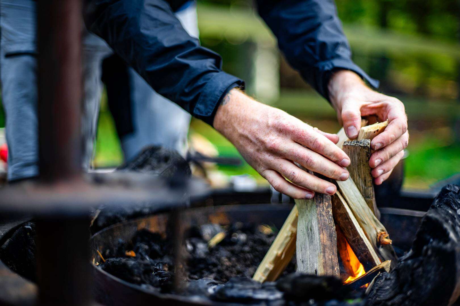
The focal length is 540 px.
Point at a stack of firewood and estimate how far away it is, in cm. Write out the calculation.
Pixel: (336, 225)
Endpoints: (273, 280), (387, 121)
Size in pixels = √((387 - 273)² + (280 - 121)²) = 196 px
Real size ≈ 24.0 cm
Depth = focal length · real size / size in pixels = 540 · 24.0 / 196 = 66.1 cm
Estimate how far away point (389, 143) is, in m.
0.68
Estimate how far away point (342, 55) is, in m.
0.82
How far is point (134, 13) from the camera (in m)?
0.71
